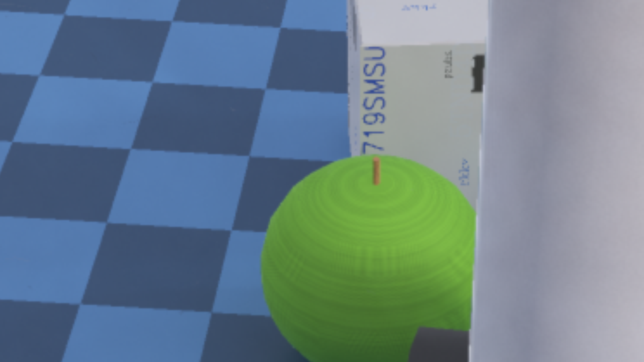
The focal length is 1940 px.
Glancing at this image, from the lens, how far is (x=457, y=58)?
28.10 inches

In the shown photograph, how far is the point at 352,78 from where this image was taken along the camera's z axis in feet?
2.55

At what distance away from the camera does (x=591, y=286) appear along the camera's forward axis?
0.42 meters

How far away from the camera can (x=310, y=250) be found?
66.2 cm
